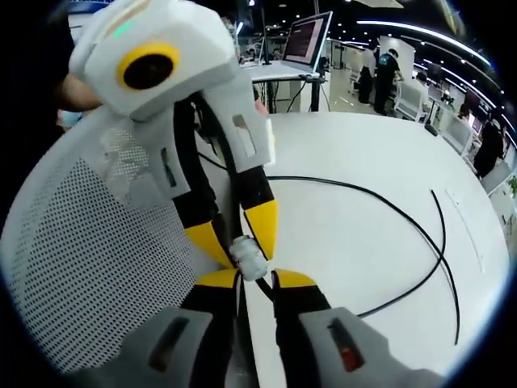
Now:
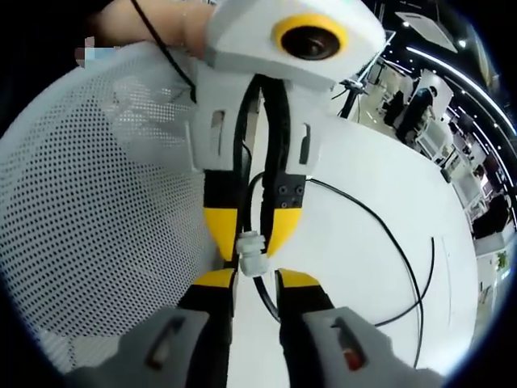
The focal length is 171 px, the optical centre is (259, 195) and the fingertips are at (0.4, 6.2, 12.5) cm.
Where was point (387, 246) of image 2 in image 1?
[389, 215]
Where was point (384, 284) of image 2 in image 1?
[398, 252]
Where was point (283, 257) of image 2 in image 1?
[284, 254]
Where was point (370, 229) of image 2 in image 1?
[367, 205]
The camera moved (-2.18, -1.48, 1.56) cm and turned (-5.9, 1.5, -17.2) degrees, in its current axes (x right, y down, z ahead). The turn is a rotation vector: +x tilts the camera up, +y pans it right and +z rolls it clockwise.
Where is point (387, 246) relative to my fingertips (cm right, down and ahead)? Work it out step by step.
In image 1: (389, 215)
Lens distortion: too large to triangulate
Estimated depth ≈ 23.6 cm
Right of the camera ≈ 23.3 cm
Down from the camera ≈ 9.1 cm
Offset = (right, down, depth) − fingertips = (23.3, 9.1, 23.6) − (0.4, 6.2, 12.5) = (22.9, 2.9, 11.1) cm
Between the fingers? no
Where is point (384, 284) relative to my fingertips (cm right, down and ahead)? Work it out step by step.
In image 1: (398, 252)
Lens distortion: too large to triangulate
Estimated depth ≈ 19.3 cm
Right of the camera ≈ 20.5 cm
Down from the camera ≈ 14.5 cm
Offset = (right, down, depth) − fingertips = (20.5, 14.5, 19.3) − (0.4, 6.2, 12.5) = (20.1, 8.3, 6.8) cm
Between the fingers? no
